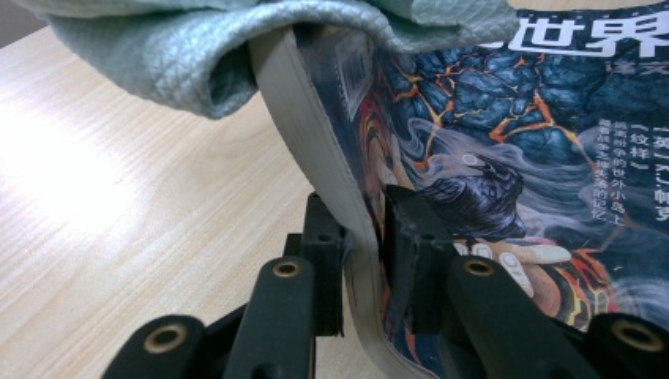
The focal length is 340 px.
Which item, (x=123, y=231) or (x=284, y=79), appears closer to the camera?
(x=284, y=79)

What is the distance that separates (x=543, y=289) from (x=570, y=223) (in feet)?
0.13

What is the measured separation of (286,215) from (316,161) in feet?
0.33

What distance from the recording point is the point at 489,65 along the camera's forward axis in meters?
0.21

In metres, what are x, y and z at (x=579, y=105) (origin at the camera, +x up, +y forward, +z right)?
(0.046, 0.185, 0.134)

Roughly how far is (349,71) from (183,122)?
17.9cm

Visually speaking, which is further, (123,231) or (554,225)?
(123,231)

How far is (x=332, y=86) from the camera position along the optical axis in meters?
0.07

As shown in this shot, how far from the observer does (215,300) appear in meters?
0.15

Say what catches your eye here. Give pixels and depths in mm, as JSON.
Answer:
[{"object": "magazine", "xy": [507, 158], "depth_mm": 167}]

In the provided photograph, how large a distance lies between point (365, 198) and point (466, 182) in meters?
0.09

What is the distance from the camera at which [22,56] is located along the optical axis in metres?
0.33

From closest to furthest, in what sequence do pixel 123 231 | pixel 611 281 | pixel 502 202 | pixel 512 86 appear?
pixel 611 281 < pixel 502 202 < pixel 123 231 < pixel 512 86

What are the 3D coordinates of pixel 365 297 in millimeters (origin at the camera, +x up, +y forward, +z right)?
(-28, 90, 8)

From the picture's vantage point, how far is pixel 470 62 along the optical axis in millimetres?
215

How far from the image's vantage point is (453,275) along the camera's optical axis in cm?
6.6

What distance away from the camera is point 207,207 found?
0.18m

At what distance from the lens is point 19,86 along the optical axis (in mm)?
296
